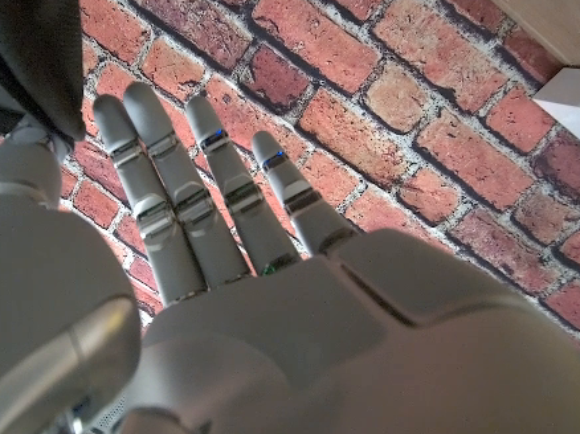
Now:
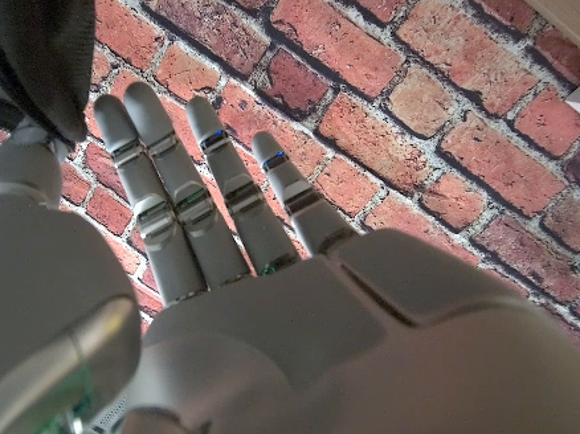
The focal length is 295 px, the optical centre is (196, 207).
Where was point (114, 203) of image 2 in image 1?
[101, 196]
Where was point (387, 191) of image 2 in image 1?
[365, 184]
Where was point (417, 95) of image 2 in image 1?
[394, 92]
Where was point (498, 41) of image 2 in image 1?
[470, 40]
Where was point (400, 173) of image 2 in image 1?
[378, 168]
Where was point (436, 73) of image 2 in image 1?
[411, 70]
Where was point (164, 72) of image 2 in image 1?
[150, 65]
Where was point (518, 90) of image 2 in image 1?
[489, 88]
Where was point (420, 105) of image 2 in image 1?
[396, 101]
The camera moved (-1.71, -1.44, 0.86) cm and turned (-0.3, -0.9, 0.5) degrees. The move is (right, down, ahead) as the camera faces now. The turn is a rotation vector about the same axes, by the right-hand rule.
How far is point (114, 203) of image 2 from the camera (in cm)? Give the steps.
Match in image 1: (101, 196)
Lens distortion: small
Without the rotation = (101, 196) rotated by (0.3, 0.9, -0.5) degrees = (106, 195)
Shift in x = 106 - 114 = -8 px, too small to triangulate
Depth ≈ 55.6 cm
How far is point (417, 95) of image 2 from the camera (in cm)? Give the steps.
Match in image 1: (394, 92)
Lens distortion: small, but non-square pixels can throw off triangulation
Depth ≈ 39.9 cm
